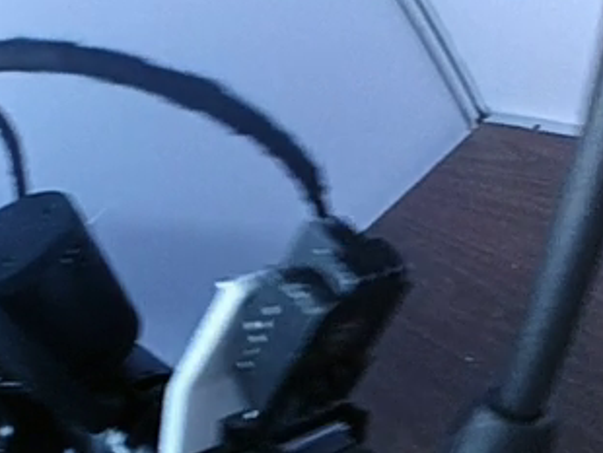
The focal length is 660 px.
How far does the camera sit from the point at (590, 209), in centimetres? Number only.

10.8

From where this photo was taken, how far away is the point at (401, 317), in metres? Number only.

0.635

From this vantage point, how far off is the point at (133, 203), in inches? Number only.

28.5

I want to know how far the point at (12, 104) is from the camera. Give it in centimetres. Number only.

64.5

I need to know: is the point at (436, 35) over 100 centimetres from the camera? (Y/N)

N

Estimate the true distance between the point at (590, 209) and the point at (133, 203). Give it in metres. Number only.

0.662

